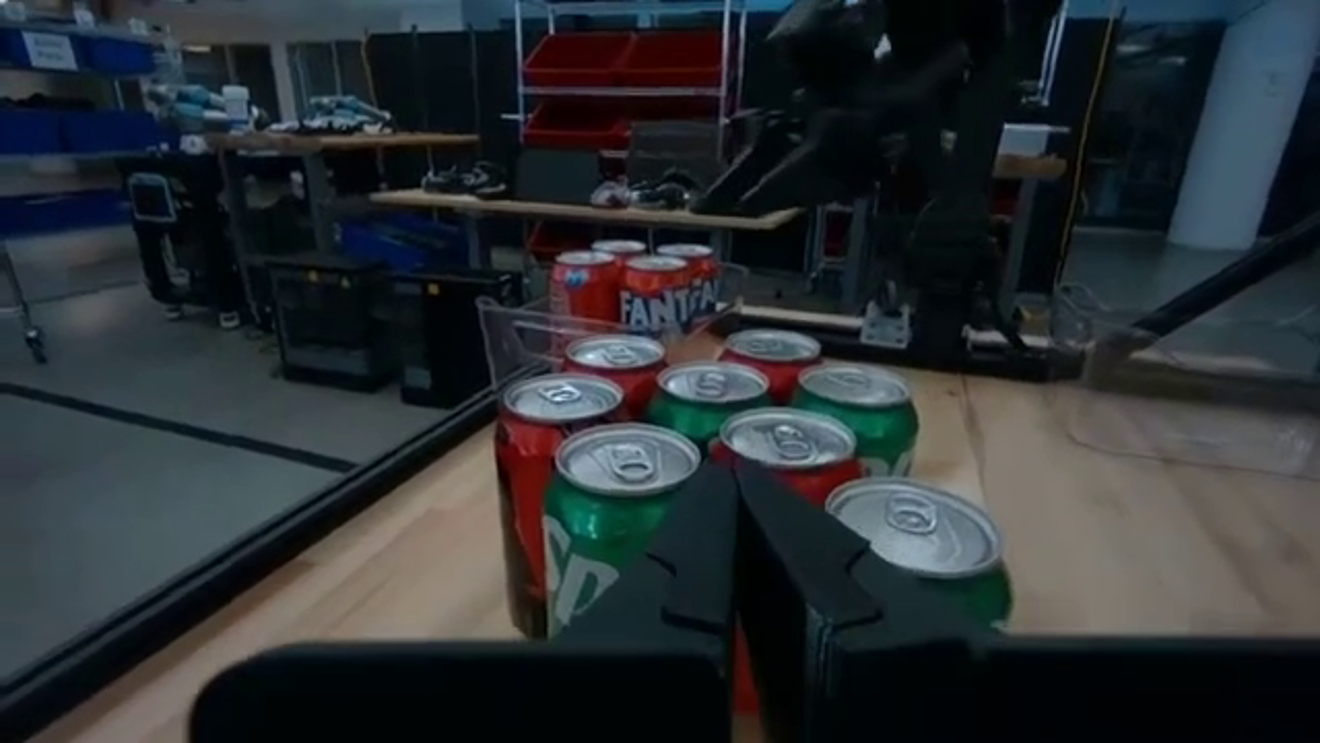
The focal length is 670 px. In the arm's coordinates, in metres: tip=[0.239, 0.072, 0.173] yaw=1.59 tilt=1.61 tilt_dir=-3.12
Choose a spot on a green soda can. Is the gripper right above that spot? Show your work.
Green soda can: at (933, 535)
Spot straight below the gripper: below the image
Gap right in the image: about 0.077 m
Gap up in the image: about 0.088 m
Image right, in the arm's axes = (cos(yaw), sin(yaw)) = (cos(1.59), sin(1.59)) = (-0.019, 1.000)
Image up, in the arm's axes = (-sin(yaw), cos(yaw)) = (-1.000, -0.019)
Move = gap right * image right + gap up * image up = 0.077 * (-0.019, 1.000) + 0.088 * (-1.000, -0.019) = (-0.089, 0.075) m
New position = tip + move = (0.239, 0.072) + (-0.089, 0.075) = (0.150, 0.147) m
Length of the move = sqrt((-0.089)^2 + 0.075^2) = 0.116 m
Lined up (within 0.02 m)? 0.116 >= 0.02, so no
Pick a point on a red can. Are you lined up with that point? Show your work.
Red can: at (776, 351)
Spot straight below the gripper: below the image
Gap right in the image: about 0.053 m
Gap up in the image: about 0.263 m
Image right, in the arm's axes = (cos(yaw), sin(yaw)) = (cos(1.59), sin(1.59)) = (-0.019, 1.000)
Image up, in the arm's axes = (-sin(yaw), cos(yaw)) = (-1.000, -0.019)
Move = gap right * image right + gap up * image up = 0.053 * (-0.019, 1.000) + 0.263 * (-1.000, -0.019) = (-0.264, 0.048) m
New position = tip + move = (0.239, 0.072) + (-0.264, 0.048) = (-0.025, 0.120) m
Length of the move = sqrt((-0.264)^2 + 0.048^2) = 0.268 m
Lined up (within 0.02 m)? 0.268 >= 0.02, so no
